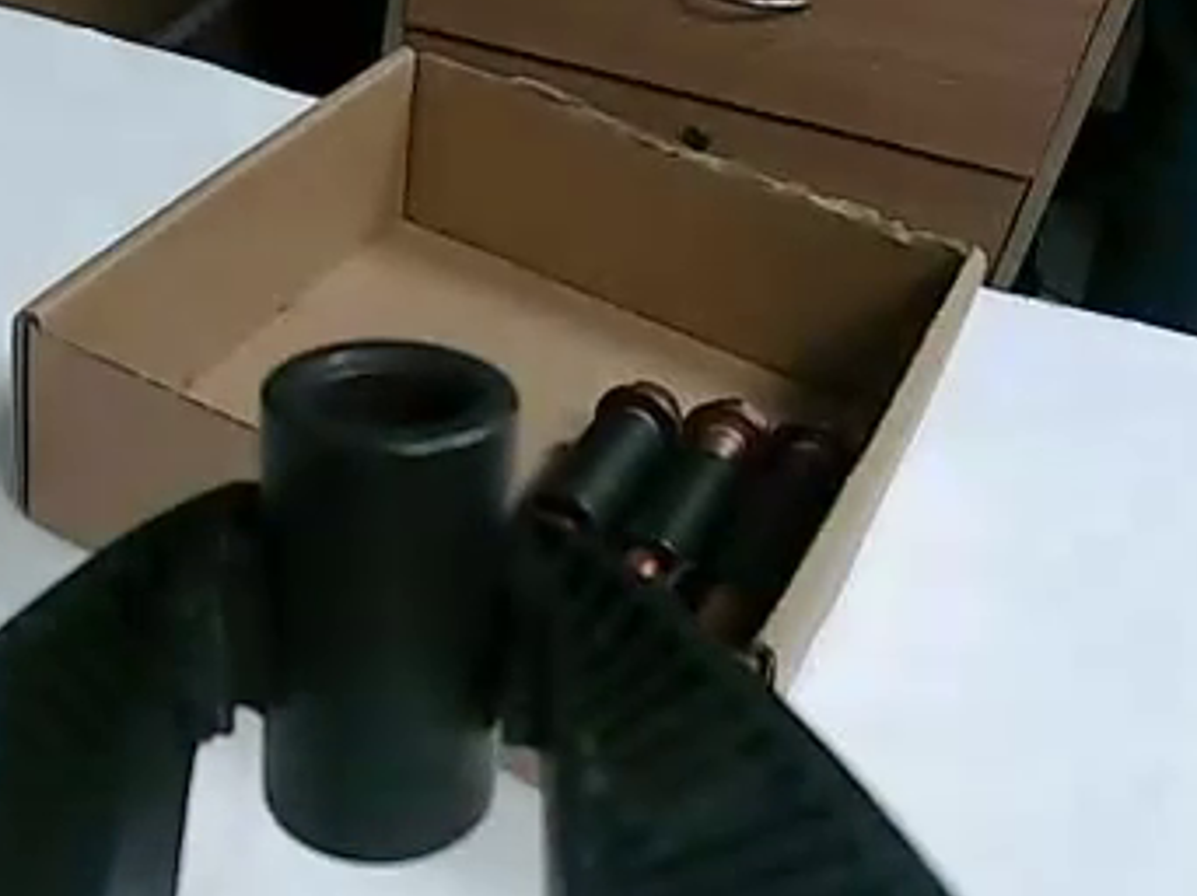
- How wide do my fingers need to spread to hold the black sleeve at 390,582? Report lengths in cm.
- 1.8 cm
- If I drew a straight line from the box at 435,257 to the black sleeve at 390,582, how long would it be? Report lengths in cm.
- 30.4 cm
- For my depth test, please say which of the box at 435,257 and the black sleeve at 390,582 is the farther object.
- the box
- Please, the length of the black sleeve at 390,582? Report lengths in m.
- 0.042 m
